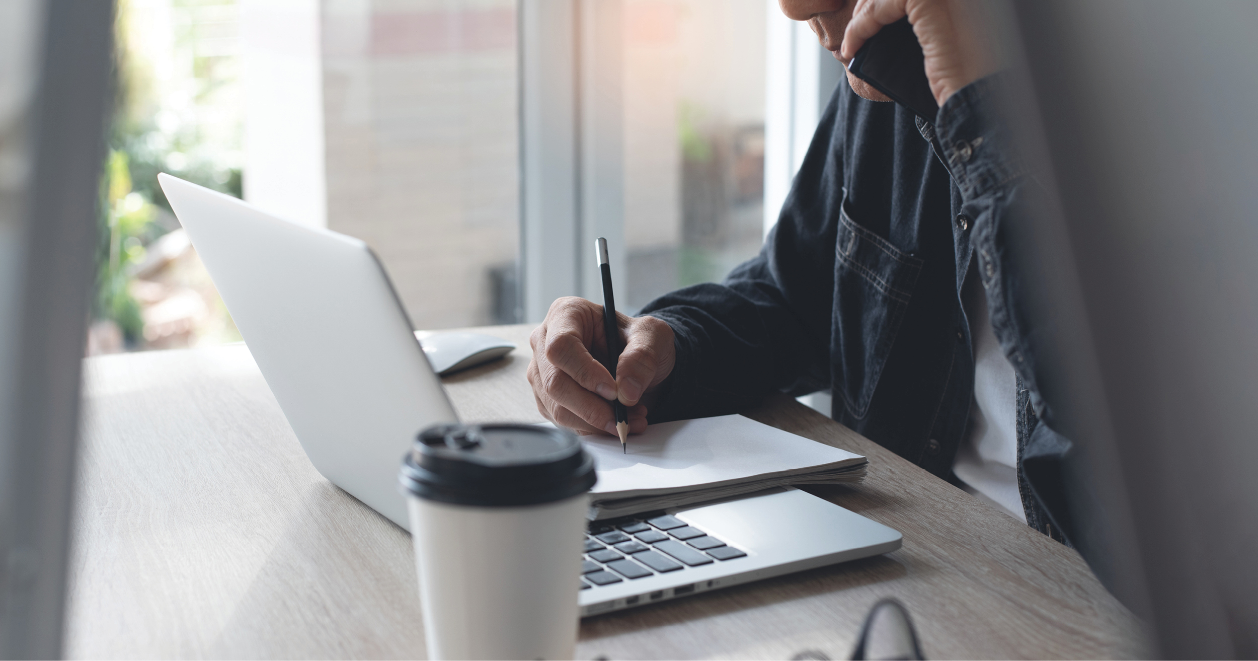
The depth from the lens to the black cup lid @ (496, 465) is 49.9cm.
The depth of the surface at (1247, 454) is 61.2cm.
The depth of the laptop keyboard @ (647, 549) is 69.6cm.
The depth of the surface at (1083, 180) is 53.7cm.
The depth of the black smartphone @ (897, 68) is 86.3cm.
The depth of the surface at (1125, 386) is 54.1cm.
